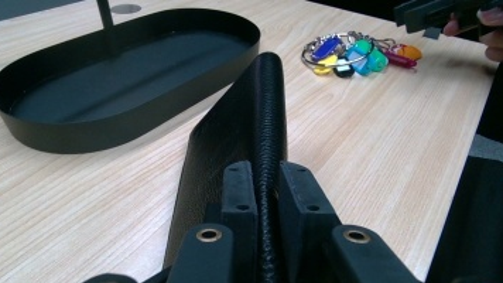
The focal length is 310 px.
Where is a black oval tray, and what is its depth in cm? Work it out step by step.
Location: (84, 95)
Edges: (7, 124), (259, 30)
Span in pixels = sqrt((259 - 7)^2 + (124 - 30)^2) = 269 px
Actual span ≈ 28.4 cm
Depth = focal length * actual span / span in pixels = 310 * 28.4 / 269 = 32.7 cm
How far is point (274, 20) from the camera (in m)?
0.484
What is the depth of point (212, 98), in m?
0.315
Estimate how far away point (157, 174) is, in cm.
23.5
